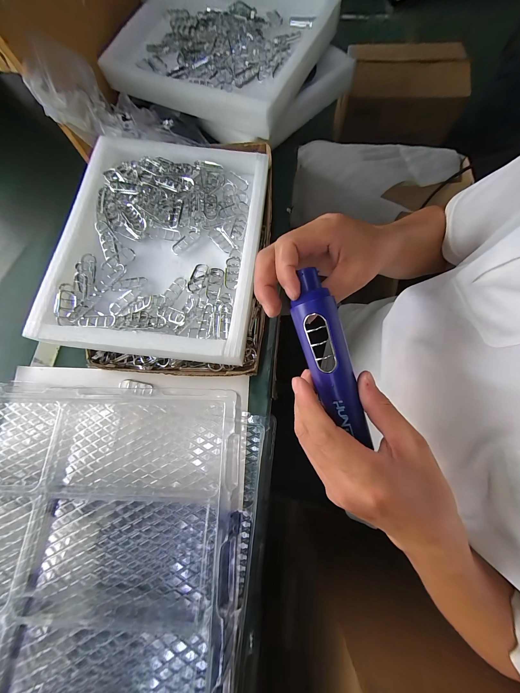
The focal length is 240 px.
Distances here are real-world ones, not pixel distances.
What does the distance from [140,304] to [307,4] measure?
612 millimetres

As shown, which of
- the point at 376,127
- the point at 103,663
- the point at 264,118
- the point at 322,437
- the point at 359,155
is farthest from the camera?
the point at 376,127

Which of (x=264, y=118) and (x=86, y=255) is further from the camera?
(x=264, y=118)

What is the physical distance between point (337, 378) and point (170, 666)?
31.0 cm

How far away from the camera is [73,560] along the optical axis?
0.254 meters

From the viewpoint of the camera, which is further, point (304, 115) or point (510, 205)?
point (304, 115)

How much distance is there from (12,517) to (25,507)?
16mm

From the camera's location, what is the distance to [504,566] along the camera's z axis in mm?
227

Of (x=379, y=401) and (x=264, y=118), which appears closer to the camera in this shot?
(x=379, y=401)

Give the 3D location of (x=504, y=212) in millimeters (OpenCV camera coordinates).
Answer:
(244, -134, 244)

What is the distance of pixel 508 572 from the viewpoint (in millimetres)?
223

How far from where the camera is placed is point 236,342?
0.303 meters

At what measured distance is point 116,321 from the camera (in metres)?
0.332

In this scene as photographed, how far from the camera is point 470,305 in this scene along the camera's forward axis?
24.8 cm

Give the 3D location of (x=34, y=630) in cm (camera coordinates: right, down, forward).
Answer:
(-21.7, 27.3, 23.5)

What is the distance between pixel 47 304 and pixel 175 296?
0.538ft

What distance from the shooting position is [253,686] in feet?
0.926

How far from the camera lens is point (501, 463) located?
227 millimetres

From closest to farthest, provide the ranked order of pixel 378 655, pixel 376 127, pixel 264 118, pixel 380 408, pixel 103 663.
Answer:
pixel 380 408
pixel 103 663
pixel 378 655
pixel 264 118
pixel 376 127

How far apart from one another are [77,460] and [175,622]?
196 millimetres

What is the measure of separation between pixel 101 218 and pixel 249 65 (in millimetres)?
373

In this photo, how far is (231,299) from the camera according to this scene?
13.34 inches

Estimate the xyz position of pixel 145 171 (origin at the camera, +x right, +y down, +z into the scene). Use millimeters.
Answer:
(-181, -277, 385)
